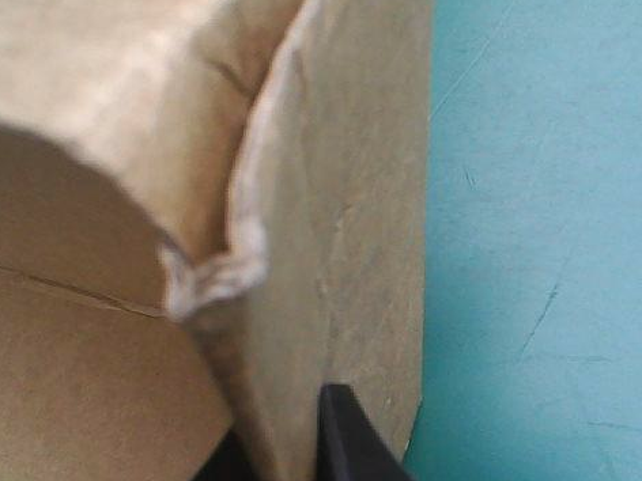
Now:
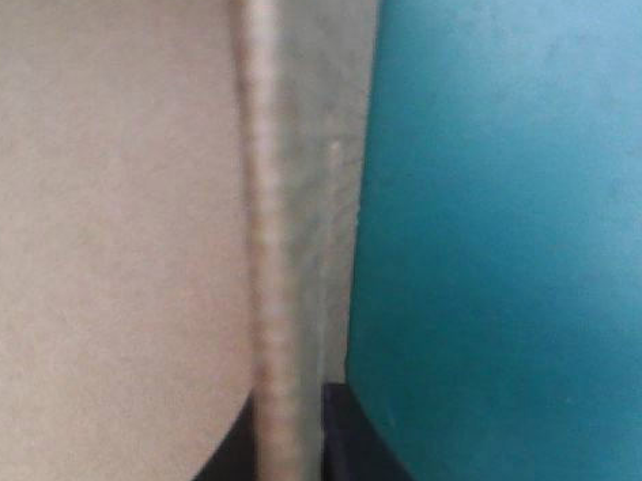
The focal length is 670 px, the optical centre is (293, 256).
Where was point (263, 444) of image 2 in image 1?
on the gripper
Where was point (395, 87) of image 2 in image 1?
[475, 0]
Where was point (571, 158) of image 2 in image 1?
[574, 25]
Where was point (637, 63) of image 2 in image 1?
out of view
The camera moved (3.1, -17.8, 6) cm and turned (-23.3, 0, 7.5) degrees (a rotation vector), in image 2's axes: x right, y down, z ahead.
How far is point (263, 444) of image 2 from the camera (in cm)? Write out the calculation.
Same point in image 1: it moves with the camera, so can't triangulate
Depth ≈ 9.5 cm
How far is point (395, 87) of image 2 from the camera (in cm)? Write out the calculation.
Same point in image 1: (475, 0)
Lens distortion: small
Without the rotation = (475, 0) rotated by (23.3, 0, -7.5) degrees = (464, -428)
Parallax in y = -428 - 87 = -515 px
Pixels from centre = -428 - 256 = -684 px
Depth = (focal length × move down - pixels from centre × move ahead) / parallax = (670 × (-17.8) - (-684) × 6) / (-515) = (-11926 - (-4104)) / (-515) = -7822 / (-515) = 15.2 cm
